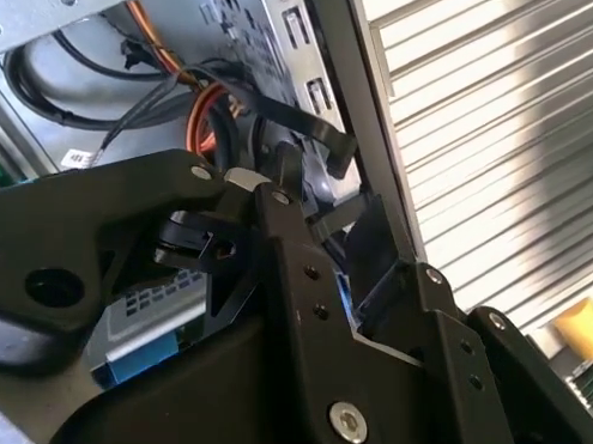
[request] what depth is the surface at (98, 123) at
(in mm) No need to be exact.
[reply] 269 millimetres or so.
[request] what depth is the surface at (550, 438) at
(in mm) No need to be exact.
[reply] Somewhere near 87 millimetres.
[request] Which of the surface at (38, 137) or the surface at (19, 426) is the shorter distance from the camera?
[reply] Looks like the surface at (19, 426).
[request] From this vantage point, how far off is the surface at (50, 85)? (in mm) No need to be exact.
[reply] It's about 275 millimetres away.
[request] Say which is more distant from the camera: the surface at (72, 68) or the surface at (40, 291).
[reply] It would be the surface at (72, 68).
